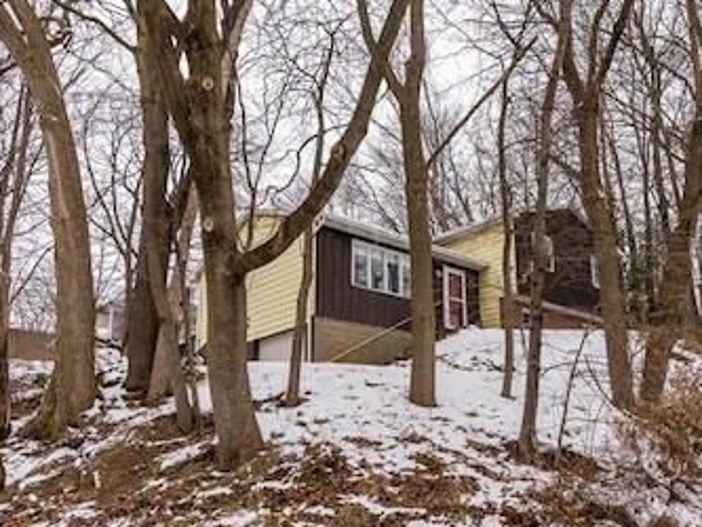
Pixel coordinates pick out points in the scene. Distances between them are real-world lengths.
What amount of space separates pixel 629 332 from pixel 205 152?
19.7 feet

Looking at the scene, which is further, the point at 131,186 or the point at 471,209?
the point at 471,209

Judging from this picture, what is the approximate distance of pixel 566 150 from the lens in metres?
12.0

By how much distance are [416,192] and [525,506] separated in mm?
4742

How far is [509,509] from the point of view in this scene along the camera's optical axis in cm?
552

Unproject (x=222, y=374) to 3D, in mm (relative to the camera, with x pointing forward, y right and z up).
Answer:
(6759, -1293, -1150)

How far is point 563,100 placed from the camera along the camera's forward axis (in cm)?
1230

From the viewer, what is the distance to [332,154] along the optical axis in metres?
6.28

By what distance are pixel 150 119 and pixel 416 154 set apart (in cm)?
418

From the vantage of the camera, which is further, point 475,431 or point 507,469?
point 475,431

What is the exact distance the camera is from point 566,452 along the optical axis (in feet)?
22.1

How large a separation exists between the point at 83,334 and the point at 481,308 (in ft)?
40.0

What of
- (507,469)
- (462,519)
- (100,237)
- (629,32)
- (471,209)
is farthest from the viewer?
(471,209)

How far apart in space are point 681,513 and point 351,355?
1006 centimetres

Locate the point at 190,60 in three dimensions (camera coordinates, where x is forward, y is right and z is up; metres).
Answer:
(6.22, -1.38, 1.78)

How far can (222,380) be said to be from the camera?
6.77 metres

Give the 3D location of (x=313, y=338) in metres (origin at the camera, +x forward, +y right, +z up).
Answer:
(14.80, -0.82, -1.73)

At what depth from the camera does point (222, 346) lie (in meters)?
6.70

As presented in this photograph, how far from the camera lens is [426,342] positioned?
8.72 meters

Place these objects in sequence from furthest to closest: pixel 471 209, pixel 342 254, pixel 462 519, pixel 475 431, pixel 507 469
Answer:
pixel 471 209 → pixel 342 254 → pixel 475 431 → pixel 507 469 → pixel 462 519

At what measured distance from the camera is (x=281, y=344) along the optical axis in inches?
645

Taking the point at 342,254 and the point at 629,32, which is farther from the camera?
the point at 342,254

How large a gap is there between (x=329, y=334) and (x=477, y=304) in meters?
5.87
